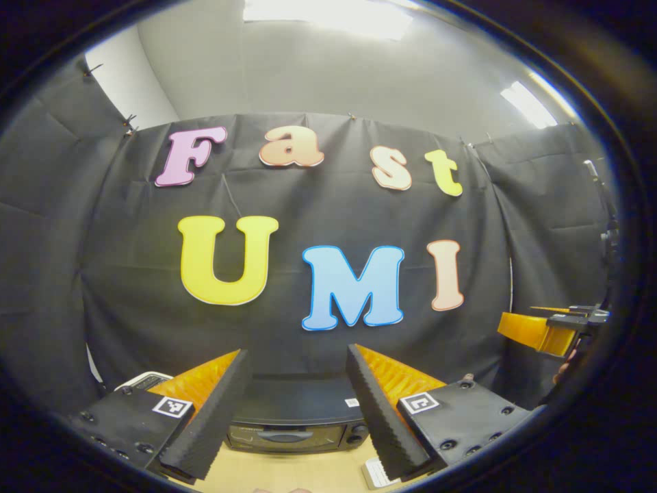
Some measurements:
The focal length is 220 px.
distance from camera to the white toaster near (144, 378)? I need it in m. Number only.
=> 0.32
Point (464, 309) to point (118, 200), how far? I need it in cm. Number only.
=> 162
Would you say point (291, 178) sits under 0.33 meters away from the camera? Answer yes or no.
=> no
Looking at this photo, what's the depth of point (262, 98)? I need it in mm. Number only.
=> 1686
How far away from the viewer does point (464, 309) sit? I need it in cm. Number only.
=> 81
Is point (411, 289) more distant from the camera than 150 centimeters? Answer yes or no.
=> no
